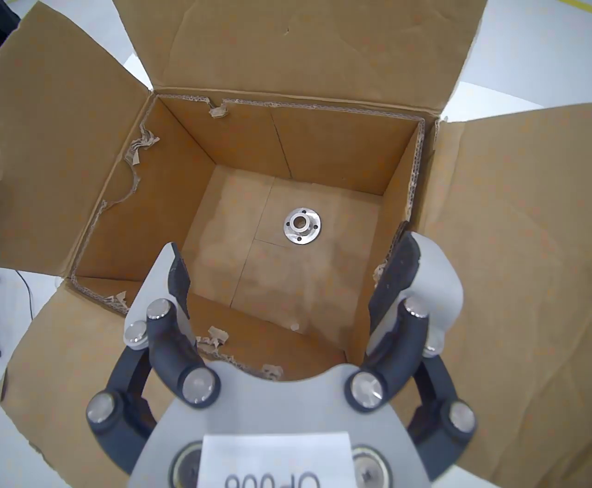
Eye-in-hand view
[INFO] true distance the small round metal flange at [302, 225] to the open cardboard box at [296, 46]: 22 cm
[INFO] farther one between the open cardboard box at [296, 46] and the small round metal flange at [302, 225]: the small round metal flange
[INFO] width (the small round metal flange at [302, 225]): 6 cm
